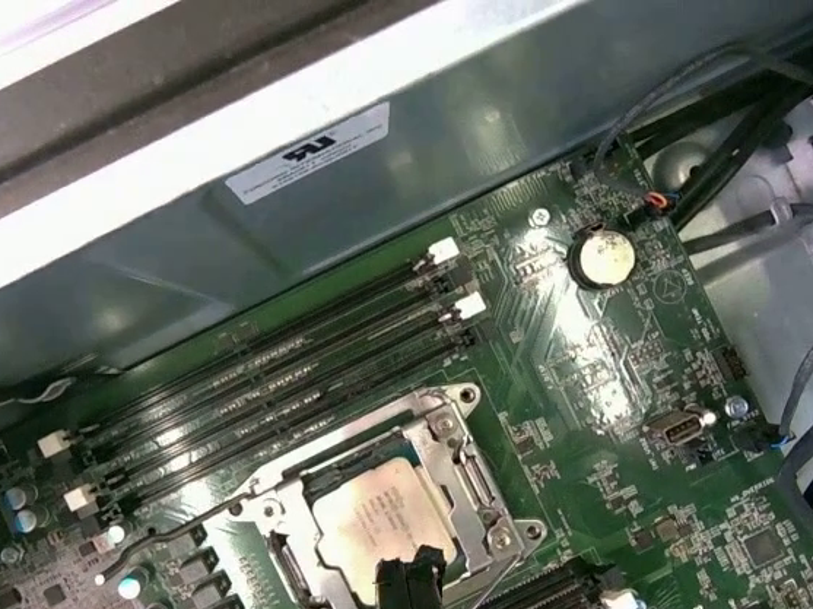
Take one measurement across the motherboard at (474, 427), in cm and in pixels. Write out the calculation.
True size ≈ 27.7 cm
Edge pixels: (16, 427), (762, 428)
Size in the image = √((762 - 16)² + (428 - 427)²) = 746 px
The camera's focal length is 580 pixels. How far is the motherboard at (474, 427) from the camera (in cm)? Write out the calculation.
Distance from the camera = focal length × true size / size in the image = 580 × 27.7 / 746 = 21.5 cm
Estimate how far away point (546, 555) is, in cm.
21.5
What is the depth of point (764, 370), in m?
0.23
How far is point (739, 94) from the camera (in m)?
0.23
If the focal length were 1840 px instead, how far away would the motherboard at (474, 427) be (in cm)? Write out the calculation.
Distance from the camera = focal length × true size / size in the image = 1840 × 27.7 / 746 = 68.3 cm
